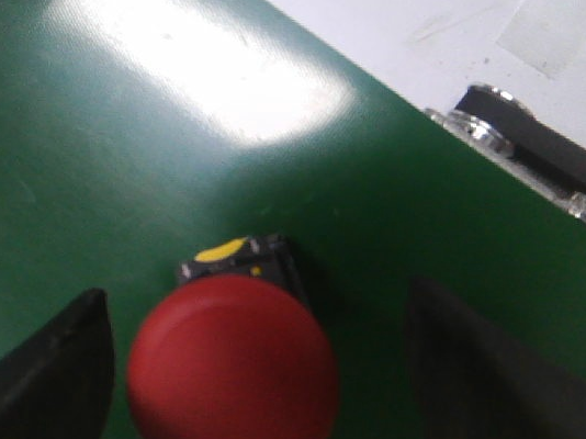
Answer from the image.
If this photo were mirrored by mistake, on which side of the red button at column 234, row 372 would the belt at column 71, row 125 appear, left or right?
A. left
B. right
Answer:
B
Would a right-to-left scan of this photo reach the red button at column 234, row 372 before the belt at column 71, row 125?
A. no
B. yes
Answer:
B
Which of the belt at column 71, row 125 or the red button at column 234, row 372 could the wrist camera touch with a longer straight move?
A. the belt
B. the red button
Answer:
A
